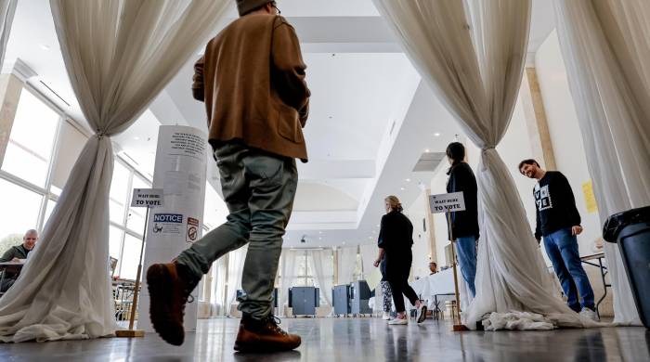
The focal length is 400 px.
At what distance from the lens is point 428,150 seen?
8.55 metres

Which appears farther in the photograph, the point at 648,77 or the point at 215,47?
the point at 648,77

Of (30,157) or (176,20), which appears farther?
(30,157)

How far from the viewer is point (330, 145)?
1127 centimetres

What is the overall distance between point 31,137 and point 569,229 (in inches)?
309

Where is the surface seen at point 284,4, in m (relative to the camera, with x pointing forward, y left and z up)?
(4.38, 0.45, 1.96)

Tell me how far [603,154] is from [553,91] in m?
2.97

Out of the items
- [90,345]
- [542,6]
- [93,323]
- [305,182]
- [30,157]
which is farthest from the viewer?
[305,182]

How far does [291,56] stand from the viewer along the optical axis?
1519mm

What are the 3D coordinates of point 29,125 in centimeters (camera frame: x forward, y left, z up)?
(665, 497, 93)

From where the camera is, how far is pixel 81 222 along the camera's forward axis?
91.4 inches

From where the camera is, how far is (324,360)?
1.08 metres

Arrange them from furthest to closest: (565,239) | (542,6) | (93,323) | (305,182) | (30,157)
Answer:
(305,182) → (30,157) → (542,6) → (565,239) → (93,323)

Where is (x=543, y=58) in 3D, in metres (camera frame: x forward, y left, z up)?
(5.29, -2.92, 1.64)

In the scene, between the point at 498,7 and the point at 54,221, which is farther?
the point at 498,7

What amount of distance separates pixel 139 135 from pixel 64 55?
20.9 ft

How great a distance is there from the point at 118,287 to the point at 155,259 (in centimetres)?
556

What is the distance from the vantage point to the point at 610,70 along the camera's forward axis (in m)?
2.55

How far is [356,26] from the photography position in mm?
4648

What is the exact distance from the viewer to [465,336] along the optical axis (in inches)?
73.2

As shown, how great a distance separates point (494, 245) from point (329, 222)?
524 inches

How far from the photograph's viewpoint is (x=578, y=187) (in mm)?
4660

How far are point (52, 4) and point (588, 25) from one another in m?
3.51
